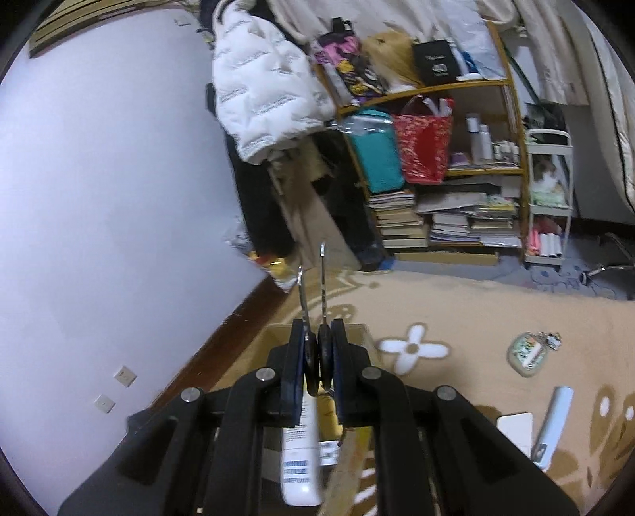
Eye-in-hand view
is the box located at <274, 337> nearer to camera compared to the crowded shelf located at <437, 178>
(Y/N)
Y
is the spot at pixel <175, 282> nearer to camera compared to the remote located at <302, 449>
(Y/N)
N
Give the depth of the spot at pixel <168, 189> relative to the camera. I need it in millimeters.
900 mm
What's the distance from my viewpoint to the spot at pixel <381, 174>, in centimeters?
86.3 cm
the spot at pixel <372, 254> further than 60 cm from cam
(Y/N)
Y
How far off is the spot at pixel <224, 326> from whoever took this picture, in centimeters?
116.9 cm
